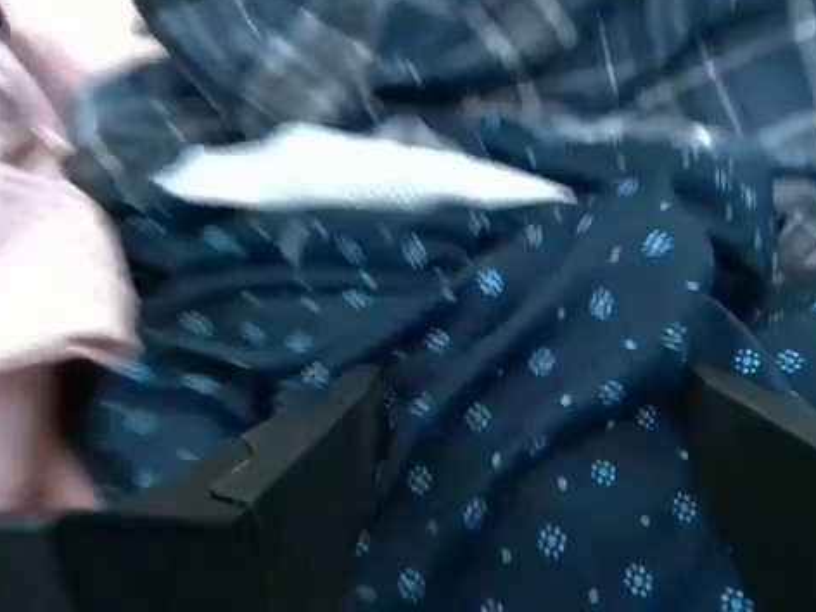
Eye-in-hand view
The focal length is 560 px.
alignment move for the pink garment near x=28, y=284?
The sideways and vertical offset from the gripper's axis to the pink garment near x=28, y=284 is 10.7 centimetres to the left and 1.7 centimetres up.
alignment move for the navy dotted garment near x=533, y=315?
The sideways and vertical offset from the gripper's axis to the navy dotted garment near x=533, y=315 is 0.0 centimetres to the left and 1.5 centimetres up.
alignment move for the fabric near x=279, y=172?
The sideways and vertical offset from the gripper's axis to the fabric near x=279, y=172 is 5.9 centimetres to the left and 3.7 centimetres up.
